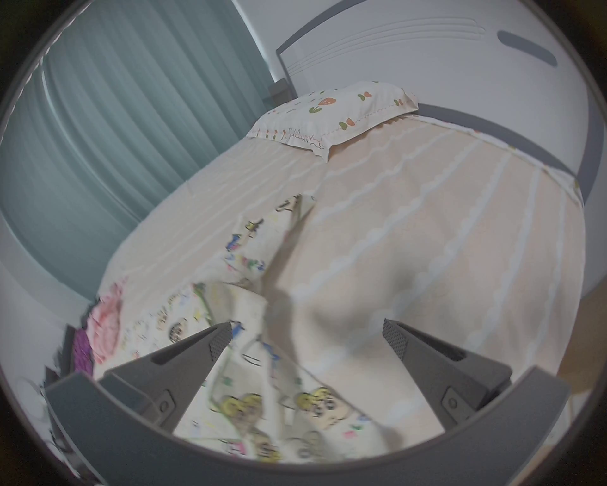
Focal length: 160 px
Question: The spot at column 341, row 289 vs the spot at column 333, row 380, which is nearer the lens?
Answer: The spot at column 333, row 380, by the look of it.

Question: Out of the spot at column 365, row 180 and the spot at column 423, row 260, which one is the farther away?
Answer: The spot at column 365, row 180.

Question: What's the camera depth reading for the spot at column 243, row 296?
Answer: 5.7 in.

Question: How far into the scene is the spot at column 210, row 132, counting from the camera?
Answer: The spot at column 210, row 132 sits about 40.9 in away.

